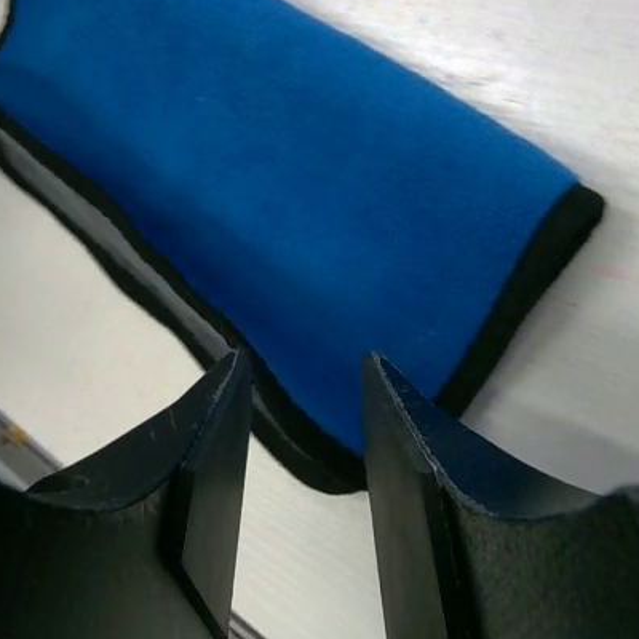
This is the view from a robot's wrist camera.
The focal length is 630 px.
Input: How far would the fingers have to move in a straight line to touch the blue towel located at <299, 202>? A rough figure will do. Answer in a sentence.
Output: Distance from the claw tips to the blue towel located at <299, 202> is estimated at 0.09 metres.
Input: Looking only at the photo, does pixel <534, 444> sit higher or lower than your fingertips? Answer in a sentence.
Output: In the photo, pixel <534, 444> appears lower than the fingertips.
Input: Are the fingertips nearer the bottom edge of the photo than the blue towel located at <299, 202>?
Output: Yes.
